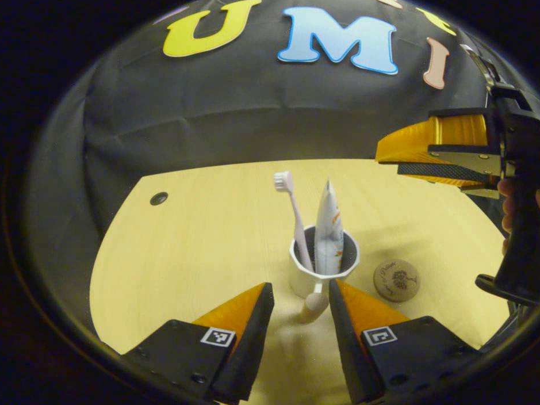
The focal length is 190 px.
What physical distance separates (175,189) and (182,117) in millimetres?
281

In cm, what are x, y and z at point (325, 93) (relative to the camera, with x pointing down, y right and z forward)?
(-39.4, 15.8, 46.5)

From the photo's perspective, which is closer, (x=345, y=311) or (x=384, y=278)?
(x=345, y=311)

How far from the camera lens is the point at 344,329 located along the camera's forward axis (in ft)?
0.226

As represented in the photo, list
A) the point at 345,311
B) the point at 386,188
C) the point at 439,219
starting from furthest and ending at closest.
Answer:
the point at 386,188 → the point at 439,219 → the point at 345,311

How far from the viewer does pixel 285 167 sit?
0.564 m

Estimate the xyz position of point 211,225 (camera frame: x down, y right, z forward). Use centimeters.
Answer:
(5.4, -12.4, 37.2)

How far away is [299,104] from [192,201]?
0.448 metres

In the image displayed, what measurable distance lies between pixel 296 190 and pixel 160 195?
388 mm

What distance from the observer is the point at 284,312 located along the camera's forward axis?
22.5 centimetres

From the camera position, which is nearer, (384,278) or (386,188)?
(384,278)

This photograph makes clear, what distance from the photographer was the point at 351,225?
0.357 metres

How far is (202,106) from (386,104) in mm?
628

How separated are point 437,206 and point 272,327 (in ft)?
1.852

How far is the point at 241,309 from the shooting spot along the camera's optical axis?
3.91 inches

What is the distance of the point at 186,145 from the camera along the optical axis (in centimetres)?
57.6

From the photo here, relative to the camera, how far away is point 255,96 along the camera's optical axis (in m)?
0.478

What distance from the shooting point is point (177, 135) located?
55.0 cm

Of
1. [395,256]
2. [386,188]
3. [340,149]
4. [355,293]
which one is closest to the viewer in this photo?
[355,293]

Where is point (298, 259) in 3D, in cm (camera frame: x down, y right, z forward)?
(7.6, 3.2, 20.2)

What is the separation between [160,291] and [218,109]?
1.862 feet

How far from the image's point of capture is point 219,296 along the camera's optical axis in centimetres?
24.7

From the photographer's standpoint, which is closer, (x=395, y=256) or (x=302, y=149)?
(x=395, y=256)
